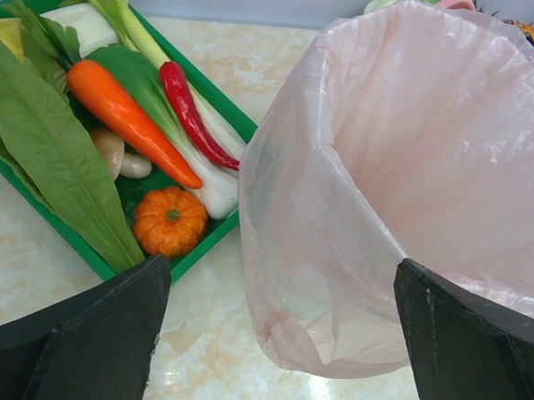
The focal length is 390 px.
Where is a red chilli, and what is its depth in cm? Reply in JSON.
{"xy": [191, 114], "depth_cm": 43.9}
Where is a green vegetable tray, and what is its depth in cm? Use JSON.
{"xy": [199, 251], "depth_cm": 40.2}
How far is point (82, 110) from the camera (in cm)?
41.0
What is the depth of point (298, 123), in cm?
22.9
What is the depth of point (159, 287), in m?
0.139
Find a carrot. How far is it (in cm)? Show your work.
Position in the image: (125, 122)
Edge pixels: (73, 65), (196, 188)
Span in the image = √((196 - 73)² + (188 - 65)²) = 174 px
Physical span ≈ 17.2 cm
Depth = focal length × physical span / span in the image = 390 × 17.2 / 174 = 38.6 cm
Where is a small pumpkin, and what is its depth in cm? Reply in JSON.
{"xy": [169, 220], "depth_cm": 41.1}
